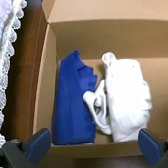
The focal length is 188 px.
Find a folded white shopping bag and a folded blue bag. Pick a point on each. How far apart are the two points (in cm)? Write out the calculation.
Folded white shopping bag: at (127, 97), depth ≈ 32.7 cm
Folded blue bag: at (72, 103), depth ≈ 33.8 cm
Gap in the image plane ≈ 9.8 cm
Depth gap = 33.8 - 32.7 = 1.1 cm
Straight-line distance = √(gap in the image plane² + depth gap²) = √(9.8² + 1.1²) = 9.9 cm
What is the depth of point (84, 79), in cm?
36.7
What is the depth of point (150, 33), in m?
0.381
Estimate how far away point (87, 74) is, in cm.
37.2
